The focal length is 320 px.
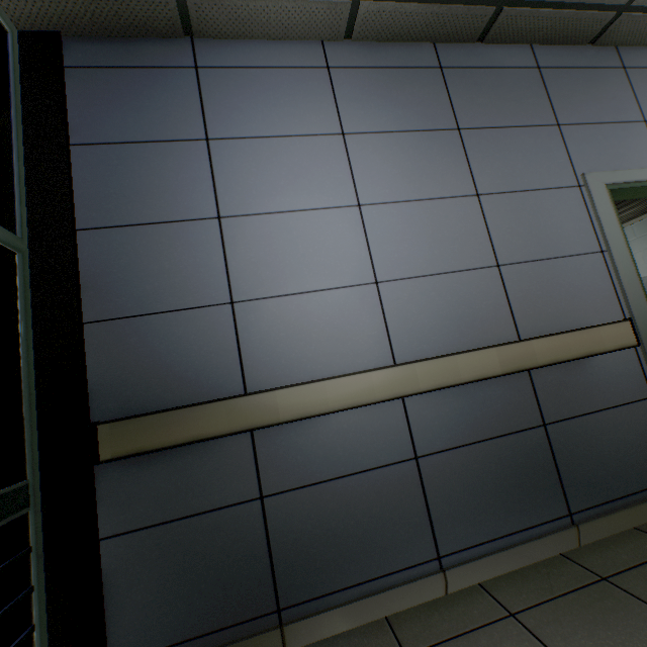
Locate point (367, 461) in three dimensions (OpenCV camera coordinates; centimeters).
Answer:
(23, 71, 167)

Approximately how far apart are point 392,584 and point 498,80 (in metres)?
3.25

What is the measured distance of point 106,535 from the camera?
1.42 metres

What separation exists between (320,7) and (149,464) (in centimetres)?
270

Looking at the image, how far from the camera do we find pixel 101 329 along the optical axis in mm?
1574

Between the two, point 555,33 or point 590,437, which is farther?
point 555,33

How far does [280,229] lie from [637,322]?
92.7 inches

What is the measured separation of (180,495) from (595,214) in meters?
3.06

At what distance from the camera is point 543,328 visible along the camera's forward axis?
78.7 inches

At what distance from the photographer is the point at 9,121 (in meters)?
1.62

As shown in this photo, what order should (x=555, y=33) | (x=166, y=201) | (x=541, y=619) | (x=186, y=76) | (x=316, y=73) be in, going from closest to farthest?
1. (x=541, y=619)
2. (x=166, y=201)
3. (x=186, y=76)
4. (x=316, y=73)
5. (x=555, y=33)

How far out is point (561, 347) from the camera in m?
1.93

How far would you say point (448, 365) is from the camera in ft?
5.84

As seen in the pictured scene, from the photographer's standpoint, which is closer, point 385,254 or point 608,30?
point 385,254

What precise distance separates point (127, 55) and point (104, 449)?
2160 millimetres

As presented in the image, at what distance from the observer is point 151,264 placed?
1.67 metres

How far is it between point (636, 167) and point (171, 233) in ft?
10.7

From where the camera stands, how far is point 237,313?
1.70 m

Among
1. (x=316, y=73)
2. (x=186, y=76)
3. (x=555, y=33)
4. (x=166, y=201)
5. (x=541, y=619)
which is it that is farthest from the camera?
(x=555, y=33)

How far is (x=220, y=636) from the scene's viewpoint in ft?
4.67

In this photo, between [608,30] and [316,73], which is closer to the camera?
[316,73]

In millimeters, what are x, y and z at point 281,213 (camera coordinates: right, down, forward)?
(-239, -626, 1847)

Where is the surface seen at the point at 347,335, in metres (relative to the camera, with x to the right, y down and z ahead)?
(0.13, 0.06, 1.78)
